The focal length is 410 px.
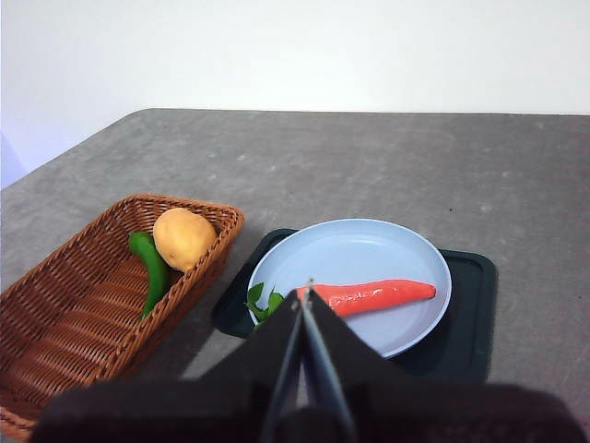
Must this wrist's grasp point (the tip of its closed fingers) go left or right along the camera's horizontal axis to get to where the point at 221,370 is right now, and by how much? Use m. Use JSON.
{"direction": "left", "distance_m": 0.017}

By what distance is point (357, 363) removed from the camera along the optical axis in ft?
0.280

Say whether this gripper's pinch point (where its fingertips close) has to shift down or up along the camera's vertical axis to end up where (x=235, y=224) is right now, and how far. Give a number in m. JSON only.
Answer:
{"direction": "up", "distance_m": 0.024}

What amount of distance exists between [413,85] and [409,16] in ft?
0.369

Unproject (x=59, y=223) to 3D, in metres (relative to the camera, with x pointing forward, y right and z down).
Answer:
(0.643, -0.374, 0.006)

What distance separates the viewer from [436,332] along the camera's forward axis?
1.238 ft

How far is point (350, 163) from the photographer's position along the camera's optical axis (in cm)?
64.9

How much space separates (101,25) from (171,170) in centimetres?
44.4

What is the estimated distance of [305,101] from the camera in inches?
32.99

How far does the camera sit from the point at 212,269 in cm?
45.5

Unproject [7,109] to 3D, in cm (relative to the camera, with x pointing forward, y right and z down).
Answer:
(121.3, -85.9, -32.3)

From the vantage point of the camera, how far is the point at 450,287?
381 millimetres

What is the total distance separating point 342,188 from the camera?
59.9 cm

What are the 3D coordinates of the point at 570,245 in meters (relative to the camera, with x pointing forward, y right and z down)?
(0.441, 0.283, 0.027)

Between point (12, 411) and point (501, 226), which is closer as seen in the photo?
point (12, 411)

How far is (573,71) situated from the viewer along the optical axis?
62.3 centimetres

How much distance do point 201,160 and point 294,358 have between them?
67.7cm

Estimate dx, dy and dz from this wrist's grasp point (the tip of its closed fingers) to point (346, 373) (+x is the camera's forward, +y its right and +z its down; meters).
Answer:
(-0.042, 0.008, 0.000)

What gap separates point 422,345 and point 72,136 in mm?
1152

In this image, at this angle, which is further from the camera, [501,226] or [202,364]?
[501,226]

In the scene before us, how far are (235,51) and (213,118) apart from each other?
0.478 ft

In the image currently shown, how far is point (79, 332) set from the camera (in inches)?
17.24

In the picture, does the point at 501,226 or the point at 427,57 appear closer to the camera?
the point at 501,226

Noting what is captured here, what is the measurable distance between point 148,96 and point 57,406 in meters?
1.042

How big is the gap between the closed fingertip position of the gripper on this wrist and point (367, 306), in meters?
0.277

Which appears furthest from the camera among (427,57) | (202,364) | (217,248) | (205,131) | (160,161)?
(205,131)

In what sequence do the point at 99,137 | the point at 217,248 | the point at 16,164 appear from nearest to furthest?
the point at 217,248
the point at 99,137
the point at 16,164
